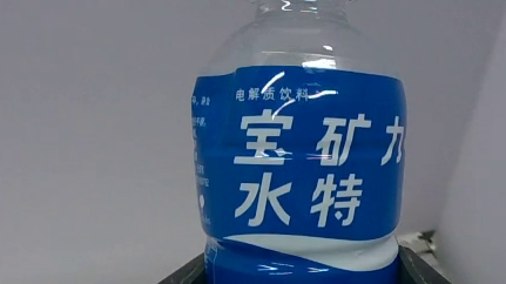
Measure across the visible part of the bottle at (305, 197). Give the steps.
True span ≈ 5.2 cm
Edges: (198, 197), (399, 197)
Span in the image = 399 - 198 = 201 px
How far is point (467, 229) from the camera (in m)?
0.650
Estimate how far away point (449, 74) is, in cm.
51.7
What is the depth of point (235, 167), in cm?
10.8
